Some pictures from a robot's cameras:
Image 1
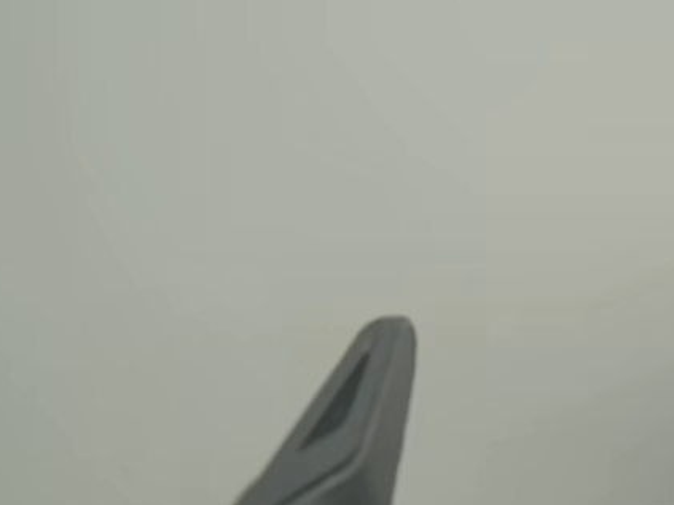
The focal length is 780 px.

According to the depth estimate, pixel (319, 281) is 624 mm from the camera.
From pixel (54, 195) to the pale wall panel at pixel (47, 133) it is 40 mm.
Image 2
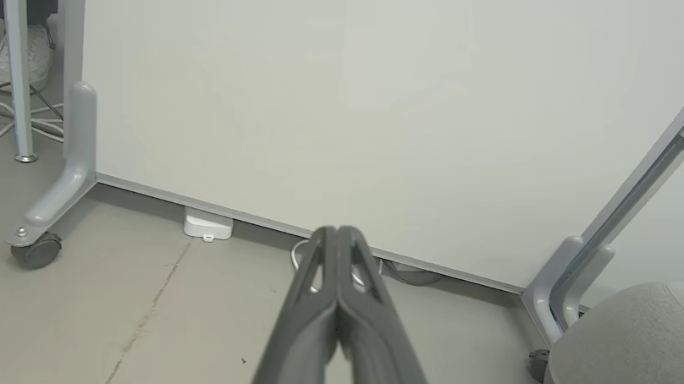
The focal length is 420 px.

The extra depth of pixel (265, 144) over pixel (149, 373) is 170 mm.
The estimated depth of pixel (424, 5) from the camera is 626 mm.
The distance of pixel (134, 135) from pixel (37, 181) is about 270 mm.
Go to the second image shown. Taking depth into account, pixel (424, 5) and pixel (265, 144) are 344 mm apart.
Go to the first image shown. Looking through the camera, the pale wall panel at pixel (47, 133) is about 571 mm away.
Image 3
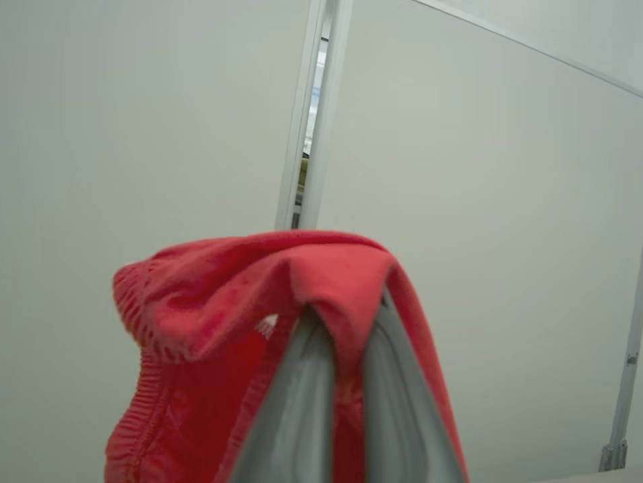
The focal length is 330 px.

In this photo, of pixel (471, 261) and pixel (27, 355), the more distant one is pixel (471, 261).
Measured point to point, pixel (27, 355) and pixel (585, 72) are 1341 mm apart.
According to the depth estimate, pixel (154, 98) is 566 mm from the camera.
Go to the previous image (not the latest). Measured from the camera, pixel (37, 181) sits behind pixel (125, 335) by 218 mm.
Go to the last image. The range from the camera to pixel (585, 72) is 784 mm.
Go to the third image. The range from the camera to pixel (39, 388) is 546 mm.
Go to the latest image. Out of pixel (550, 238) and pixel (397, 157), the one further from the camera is pixel (550, 238).
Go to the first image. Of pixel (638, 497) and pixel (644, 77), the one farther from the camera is pixel (638, 497).
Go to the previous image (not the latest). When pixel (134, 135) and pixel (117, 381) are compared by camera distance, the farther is pixel (134, 135).
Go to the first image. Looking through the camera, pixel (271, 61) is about 575 mm away.
